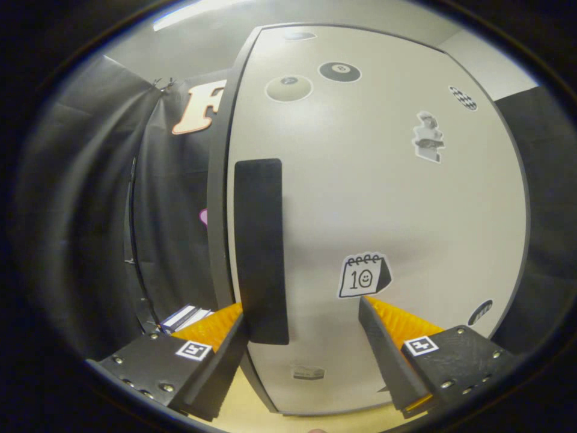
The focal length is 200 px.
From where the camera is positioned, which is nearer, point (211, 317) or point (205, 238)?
point (211, 317)

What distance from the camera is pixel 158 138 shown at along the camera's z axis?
598 mm

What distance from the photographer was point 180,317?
38.1 centimetres

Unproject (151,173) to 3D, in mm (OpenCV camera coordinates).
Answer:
(-517, -188, 594)

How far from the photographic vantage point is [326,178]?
141 millimetres

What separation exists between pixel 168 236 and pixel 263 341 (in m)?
0.628

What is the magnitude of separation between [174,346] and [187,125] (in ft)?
2.556

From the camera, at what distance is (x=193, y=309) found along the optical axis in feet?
1.463

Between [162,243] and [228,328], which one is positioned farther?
[162,243]

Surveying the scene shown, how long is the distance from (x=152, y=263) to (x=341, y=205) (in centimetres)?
72.9

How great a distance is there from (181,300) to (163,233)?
0.924ft

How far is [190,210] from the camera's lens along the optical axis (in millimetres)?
599

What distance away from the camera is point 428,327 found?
7.4cm

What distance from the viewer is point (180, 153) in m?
0.602

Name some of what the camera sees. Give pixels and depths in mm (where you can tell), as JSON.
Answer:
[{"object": "cabinet door", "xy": [376, 198]}, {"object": "light wooden tabletop", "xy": [247, 409]}, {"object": "dark booth wall", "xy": [100, 198]}, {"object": "small striped box", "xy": [184, 317], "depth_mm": 391}, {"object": "calendar sticker", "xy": [364, 275]}, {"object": "dark upright handle", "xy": [261, 249]}]

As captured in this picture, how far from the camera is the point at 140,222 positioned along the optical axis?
58.2 cm

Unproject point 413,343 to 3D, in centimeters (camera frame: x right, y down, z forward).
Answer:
(5.8, 7.0, 6.0)

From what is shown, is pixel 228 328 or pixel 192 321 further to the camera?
pixel 192 321
